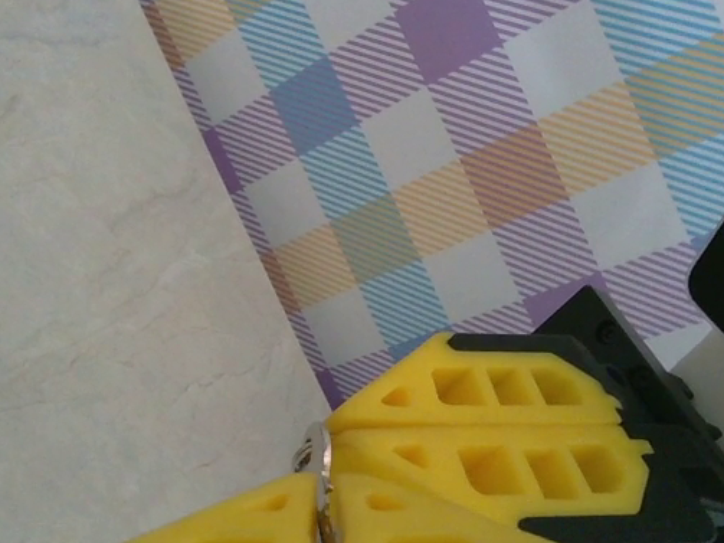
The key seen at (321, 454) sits 0.10 m from the camera.
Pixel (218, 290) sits 0.58 m from the camera.
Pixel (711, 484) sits 0.12 m from the camera.
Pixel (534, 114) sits 0.61 m from the camera.
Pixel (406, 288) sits 0.70 m from the camera.
